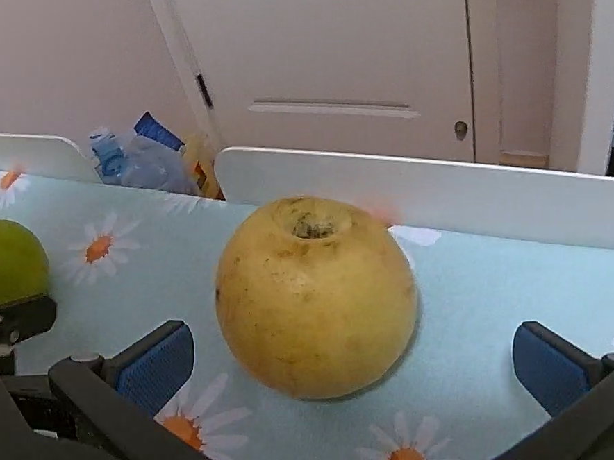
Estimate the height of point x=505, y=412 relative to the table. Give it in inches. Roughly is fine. about 0 inches
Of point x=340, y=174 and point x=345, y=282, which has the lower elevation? point x=340, y=174
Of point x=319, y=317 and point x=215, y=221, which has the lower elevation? point x=215, y=221
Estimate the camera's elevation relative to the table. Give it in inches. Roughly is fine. about 7 inches
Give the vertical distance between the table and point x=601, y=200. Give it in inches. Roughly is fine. about 1 inch
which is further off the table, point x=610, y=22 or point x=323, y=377 point x=610, y=22
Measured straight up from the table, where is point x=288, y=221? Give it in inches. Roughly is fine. about 2 inches
